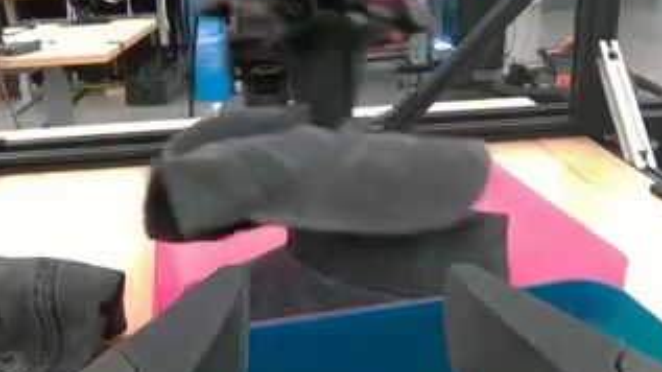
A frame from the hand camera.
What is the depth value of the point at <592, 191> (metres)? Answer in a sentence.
The point at <592, 191> has a depth from the camera of 0.653 metres.
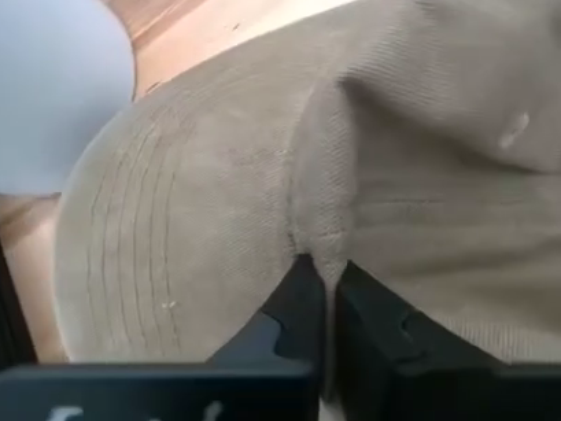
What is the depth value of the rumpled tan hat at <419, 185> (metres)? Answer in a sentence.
The rumpled tan hat at <419, 185> has a depth from the camera of 0.125 metres.
